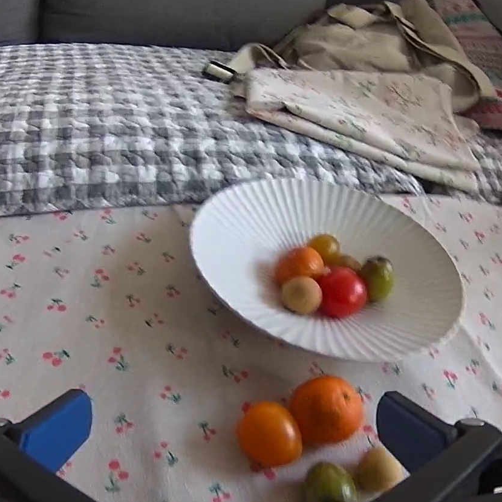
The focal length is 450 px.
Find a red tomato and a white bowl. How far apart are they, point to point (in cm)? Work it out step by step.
Red tomato: at (342, 292), depth: about 31.5 cm
White bowl: at (271, 221), depth: about 38.6 cm
Gap across the image: about 7.5 cm
Depth gap = 38.6 - 31.5 = 7.1 cm
Total distance = sqrt(gap across the image^2 + depth gap^2) = sqrt(7.5^2 + 7.1^2) = 10.3 cm
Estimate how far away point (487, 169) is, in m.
0.534
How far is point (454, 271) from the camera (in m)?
0.337
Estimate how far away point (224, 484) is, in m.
0.228
